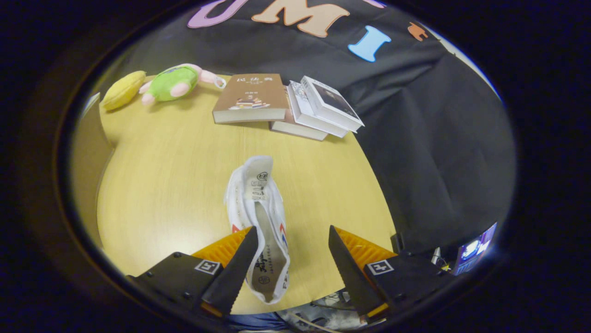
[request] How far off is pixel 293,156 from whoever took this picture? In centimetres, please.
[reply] 35.9cm
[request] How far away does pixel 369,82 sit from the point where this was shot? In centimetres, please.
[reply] 64.1cm
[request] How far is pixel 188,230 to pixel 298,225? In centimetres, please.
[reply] 20.1cm
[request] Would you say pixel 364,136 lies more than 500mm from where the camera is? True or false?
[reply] true
